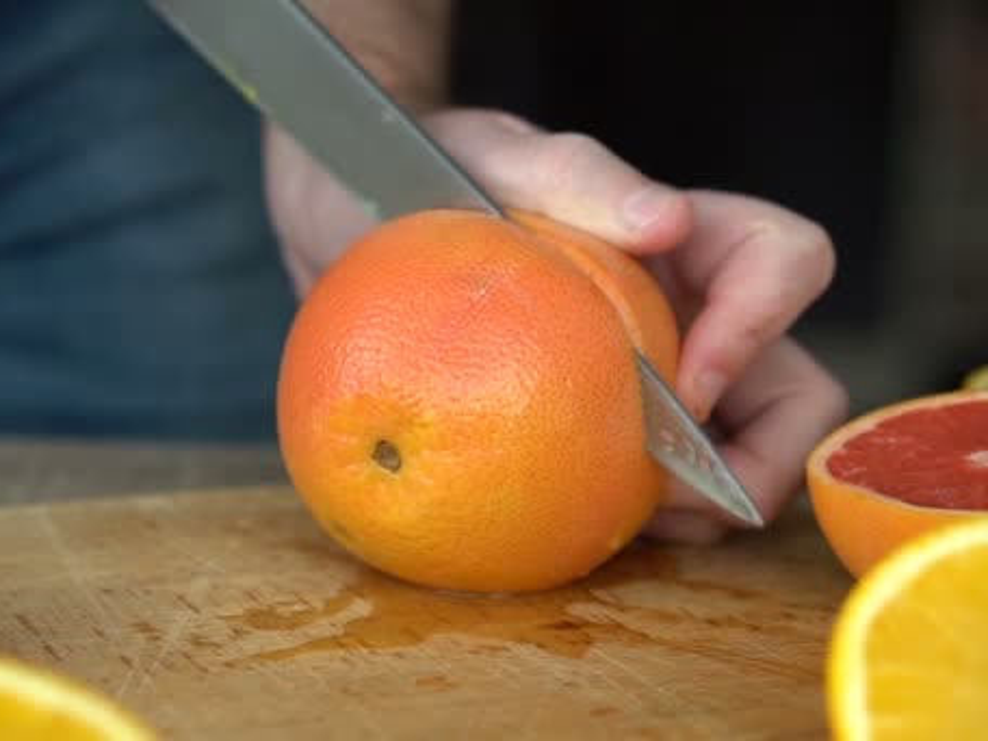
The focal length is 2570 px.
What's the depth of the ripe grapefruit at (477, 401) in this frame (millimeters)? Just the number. 642
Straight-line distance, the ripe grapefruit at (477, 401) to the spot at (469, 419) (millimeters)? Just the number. 5
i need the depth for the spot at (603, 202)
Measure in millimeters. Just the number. 700
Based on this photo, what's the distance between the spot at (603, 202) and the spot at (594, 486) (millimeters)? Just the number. 87
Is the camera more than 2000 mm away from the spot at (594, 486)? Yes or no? No
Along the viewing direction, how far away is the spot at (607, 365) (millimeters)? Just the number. 658
